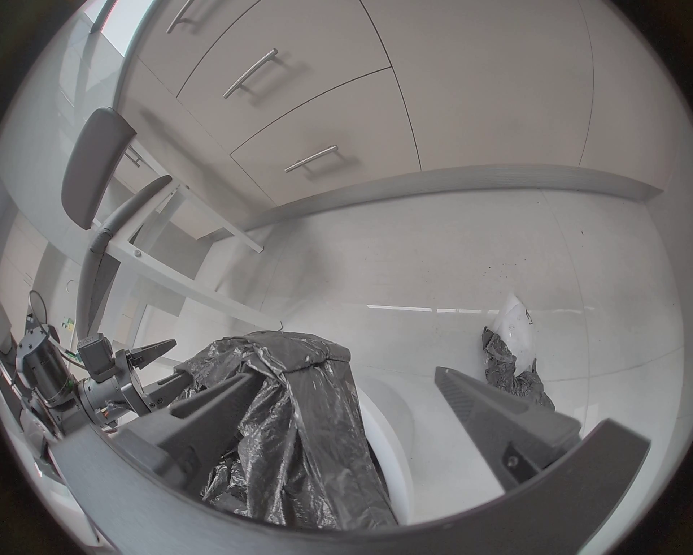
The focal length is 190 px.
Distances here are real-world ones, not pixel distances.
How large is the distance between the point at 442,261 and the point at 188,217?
108.6 centimetres

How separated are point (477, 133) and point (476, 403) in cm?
42.5

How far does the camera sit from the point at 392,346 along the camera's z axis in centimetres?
34.2

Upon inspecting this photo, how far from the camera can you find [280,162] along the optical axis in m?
0.421

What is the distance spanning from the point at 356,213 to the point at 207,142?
49.0 cm

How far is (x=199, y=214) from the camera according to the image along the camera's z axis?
27.75 inches

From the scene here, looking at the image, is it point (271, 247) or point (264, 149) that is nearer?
point (264, 149)

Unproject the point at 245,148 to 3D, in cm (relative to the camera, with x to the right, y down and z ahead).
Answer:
(-26.1, -33.4, 38.8)

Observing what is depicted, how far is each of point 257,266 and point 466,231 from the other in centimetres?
68.4

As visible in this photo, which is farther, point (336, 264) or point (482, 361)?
point (336, 264)

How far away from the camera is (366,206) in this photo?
1.836 feet

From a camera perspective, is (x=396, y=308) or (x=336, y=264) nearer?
(x=396, y=308)

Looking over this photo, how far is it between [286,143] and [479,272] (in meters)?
0.511

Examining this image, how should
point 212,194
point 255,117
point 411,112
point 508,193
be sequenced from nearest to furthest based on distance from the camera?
1. point 411,112
2. point 255,117
3. point 508,193
4. point 212,194

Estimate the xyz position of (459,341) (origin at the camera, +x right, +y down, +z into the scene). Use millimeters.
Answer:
(202, 113, 293)

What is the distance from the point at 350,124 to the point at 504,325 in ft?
1.454

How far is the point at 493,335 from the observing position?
0.231 meters

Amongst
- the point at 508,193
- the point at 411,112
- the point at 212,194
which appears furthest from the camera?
the point at 212,194

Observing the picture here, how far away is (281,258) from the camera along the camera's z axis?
0.624 meters

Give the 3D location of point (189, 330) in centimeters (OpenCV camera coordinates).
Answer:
(-76.1, 25.5, 72.4)

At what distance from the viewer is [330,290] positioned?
470 mm

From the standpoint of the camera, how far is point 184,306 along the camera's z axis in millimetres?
868

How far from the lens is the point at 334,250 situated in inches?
20.80
